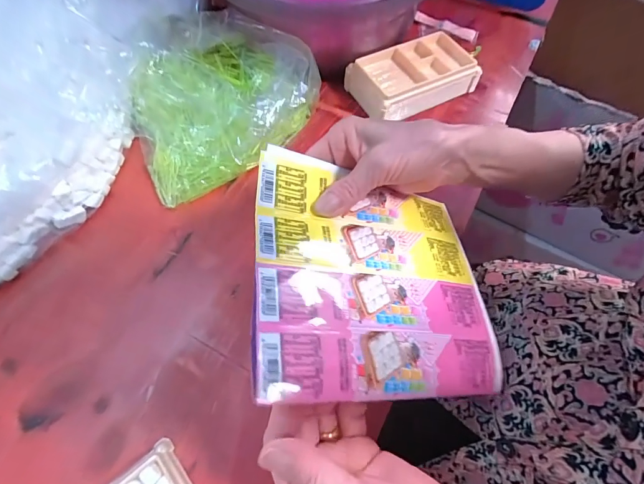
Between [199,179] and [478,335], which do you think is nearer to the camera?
[478,335]

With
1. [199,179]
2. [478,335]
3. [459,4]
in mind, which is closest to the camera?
[478,335]

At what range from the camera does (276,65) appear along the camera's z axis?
39.6 centimetres

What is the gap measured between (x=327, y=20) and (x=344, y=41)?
0.129ft

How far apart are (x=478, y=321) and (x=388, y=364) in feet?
0.291

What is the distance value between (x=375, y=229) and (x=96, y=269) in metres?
0.254

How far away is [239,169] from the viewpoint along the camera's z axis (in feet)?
1.213

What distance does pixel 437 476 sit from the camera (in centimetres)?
33.7

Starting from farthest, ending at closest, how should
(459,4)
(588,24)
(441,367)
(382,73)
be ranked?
(588,24) → (459,4) → (382,73) → (441,367)

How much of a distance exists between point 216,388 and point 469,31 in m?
0.537

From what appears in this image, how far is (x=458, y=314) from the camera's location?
254 millimetres

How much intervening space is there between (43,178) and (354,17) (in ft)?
1.067

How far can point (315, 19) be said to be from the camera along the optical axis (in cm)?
35.4

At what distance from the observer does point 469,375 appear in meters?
0.235

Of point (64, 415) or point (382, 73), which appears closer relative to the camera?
point (64, 415)

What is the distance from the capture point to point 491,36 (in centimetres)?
49.5

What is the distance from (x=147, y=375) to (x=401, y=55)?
425 millimetres

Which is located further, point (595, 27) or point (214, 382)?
point (595, 27)

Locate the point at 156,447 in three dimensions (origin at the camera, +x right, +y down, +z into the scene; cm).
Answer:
(-12.0, 14.9, 25.8)

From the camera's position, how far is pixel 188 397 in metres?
0.281

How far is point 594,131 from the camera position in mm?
303

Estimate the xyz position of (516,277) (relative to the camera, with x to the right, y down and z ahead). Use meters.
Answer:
(0.224, 0.040, 0.411)

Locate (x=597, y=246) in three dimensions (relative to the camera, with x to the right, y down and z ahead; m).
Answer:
(0.527, 0.009, 0.682)
